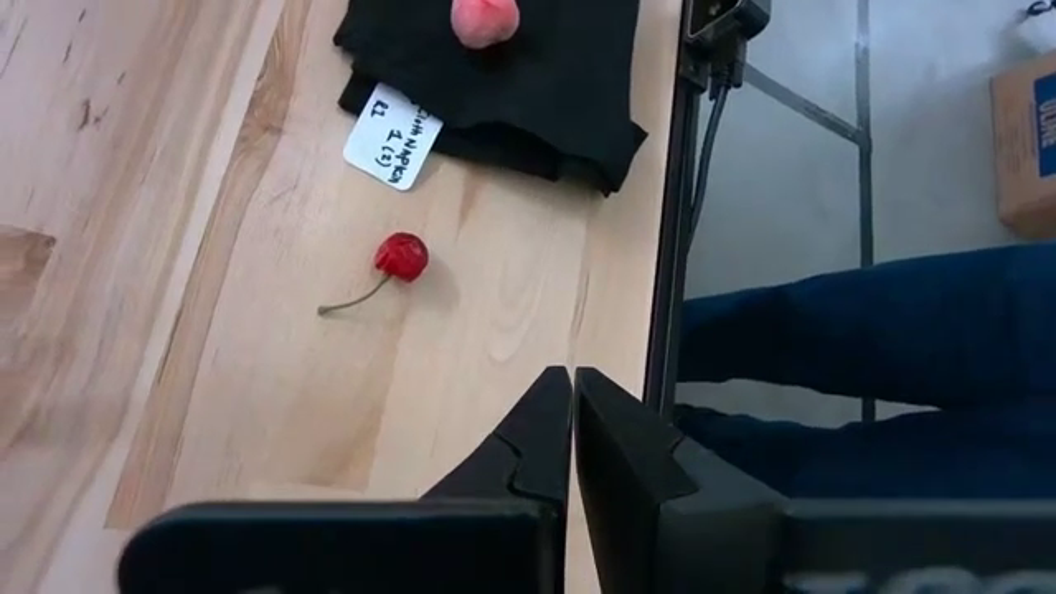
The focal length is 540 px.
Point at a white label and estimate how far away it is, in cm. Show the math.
Position in the image: (393, 136)
Opposite edges: (372, 175), (411, 102)
Apparent size = √((411 − 372)² + (175 − 102)²) = 83 px
True size ≈ 4.2 cm
Depth = focal length × true size / apparent size = 540 × 4.2 / 83 = 27.3 cm
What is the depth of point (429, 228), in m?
0.266
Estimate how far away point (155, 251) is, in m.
0.213
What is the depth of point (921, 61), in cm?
229.5
